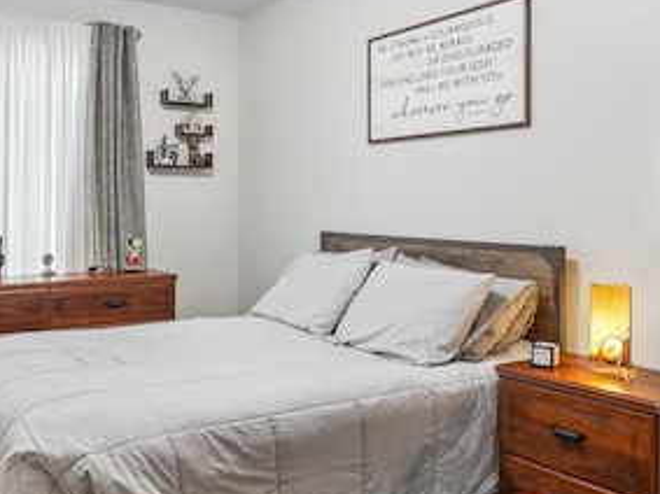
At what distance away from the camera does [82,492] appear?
1.71m

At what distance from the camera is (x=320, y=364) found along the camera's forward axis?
103 inches

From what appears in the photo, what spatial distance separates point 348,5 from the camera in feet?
13.2

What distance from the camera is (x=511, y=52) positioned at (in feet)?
10.4

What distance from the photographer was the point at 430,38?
3.52 metres

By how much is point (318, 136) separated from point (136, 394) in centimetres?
251

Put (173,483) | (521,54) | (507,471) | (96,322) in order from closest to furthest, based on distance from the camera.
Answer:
(173,483) < (507,471) < (521,54) < (96,322)

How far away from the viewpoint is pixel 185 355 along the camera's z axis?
2.68 meters

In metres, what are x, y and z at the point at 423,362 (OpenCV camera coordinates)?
(0.32, 0.42, 2.73)

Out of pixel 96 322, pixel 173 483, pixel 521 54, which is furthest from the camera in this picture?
pixel 96 322

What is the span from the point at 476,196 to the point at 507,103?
435mm

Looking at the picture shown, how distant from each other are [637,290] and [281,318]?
1.49m

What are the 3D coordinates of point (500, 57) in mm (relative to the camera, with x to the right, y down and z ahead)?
(725, -839, 3222)

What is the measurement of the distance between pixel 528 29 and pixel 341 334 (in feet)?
4.95

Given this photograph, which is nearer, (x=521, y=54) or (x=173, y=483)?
(x=173, y=483)

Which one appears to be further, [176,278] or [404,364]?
[176,278]

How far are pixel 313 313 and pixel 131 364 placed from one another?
1.02m

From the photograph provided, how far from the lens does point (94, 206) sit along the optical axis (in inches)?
165

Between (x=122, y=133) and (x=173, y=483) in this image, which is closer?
(x=173, y=483)

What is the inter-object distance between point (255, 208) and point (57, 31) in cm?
172

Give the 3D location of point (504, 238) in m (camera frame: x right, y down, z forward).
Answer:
(0.74, -0.04, 3.25)

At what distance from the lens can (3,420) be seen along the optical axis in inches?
75.4

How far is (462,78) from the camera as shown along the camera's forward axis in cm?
339
